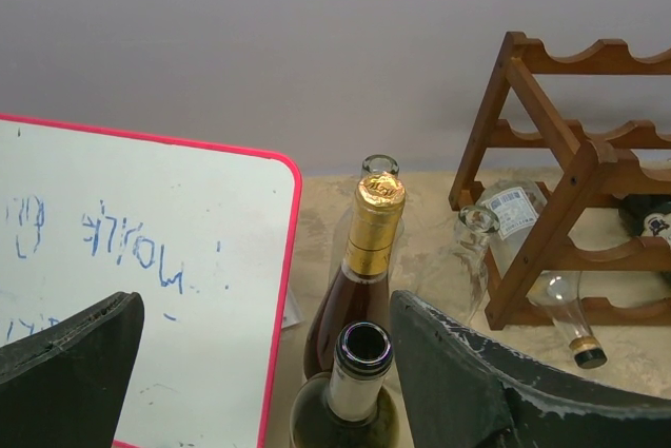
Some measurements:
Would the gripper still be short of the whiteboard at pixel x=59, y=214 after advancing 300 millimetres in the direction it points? No.
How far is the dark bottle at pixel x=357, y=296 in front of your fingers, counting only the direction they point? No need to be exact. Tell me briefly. About 89 millimetres, forward only.
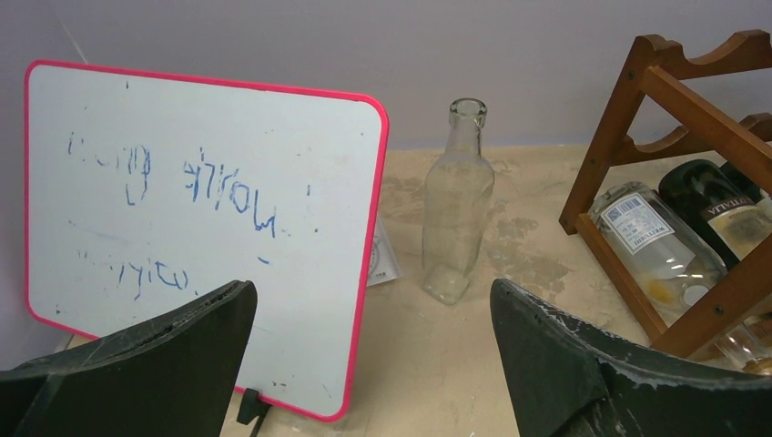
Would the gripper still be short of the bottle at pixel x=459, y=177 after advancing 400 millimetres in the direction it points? No.
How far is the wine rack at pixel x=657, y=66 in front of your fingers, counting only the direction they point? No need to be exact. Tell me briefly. About 275 millimetres, forward only.
